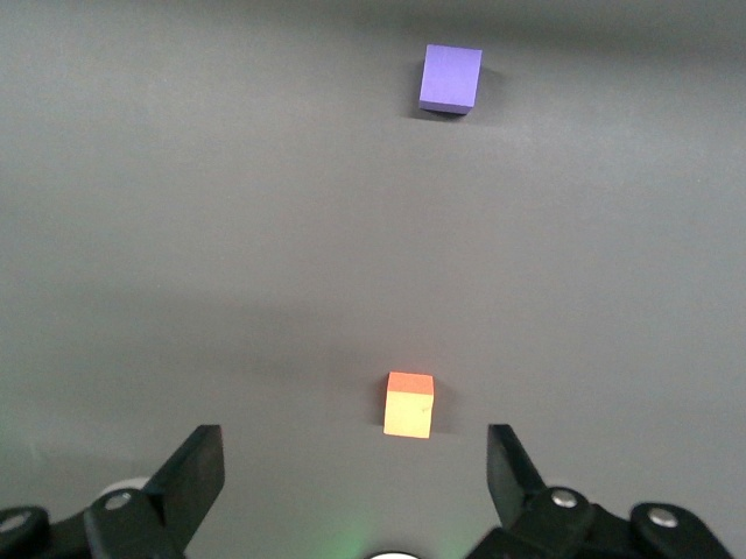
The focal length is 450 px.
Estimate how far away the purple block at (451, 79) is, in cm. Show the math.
True size ≈ 6.1 cm
Edges: (423, 75), (477, 83)
Size in the image = √((477 - 423)² + (83 - 75)²) = 55 px
Depth = focal length · true size / size in the image = 450 · 6.1 / 55 = 49.9 cm
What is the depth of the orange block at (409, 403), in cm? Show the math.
True size ≈ 8.3 cm
Edges: (406, 436), (412, 374)
Size in the image = √((412 - 406)² + (436 - 374)²) = 62 px
Depth = focal length · true size / size in the image = 450 · 8.3 / 62 = 60.2 cm
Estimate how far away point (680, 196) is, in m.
0.558
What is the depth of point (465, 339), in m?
0.620
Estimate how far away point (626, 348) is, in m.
0.603
